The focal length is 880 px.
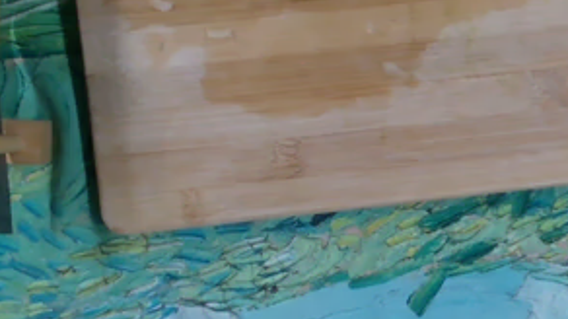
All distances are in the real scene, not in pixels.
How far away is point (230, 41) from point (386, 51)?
0.076 metres

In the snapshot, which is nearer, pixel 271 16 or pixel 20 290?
pixel 271 16

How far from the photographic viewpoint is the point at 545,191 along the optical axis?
1.427ft

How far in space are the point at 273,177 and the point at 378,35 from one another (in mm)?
86

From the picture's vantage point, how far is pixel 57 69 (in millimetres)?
451

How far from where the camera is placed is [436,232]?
44.1 cm

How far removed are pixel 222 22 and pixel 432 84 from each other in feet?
0.350

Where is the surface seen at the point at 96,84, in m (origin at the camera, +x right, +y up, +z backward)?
(-0.091, 0.037, -0.439)

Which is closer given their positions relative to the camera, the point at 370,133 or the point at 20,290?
the point at 370,133

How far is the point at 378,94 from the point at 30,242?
18.9 centimetres

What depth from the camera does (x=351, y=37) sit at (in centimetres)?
42.4

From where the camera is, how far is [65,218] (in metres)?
0.455

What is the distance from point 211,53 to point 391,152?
0.329ft

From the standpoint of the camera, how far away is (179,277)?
0.454 metres

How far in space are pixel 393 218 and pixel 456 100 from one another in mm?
69

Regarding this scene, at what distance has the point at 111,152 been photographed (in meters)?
0.441

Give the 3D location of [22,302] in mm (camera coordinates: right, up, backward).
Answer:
(-129, -71, -461)

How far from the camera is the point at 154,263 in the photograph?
454 mm

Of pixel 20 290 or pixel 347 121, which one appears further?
pixel 20 290

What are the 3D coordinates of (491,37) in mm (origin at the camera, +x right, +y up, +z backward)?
(101, 59, -418)

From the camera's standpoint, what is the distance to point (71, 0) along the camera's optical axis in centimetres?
44.8
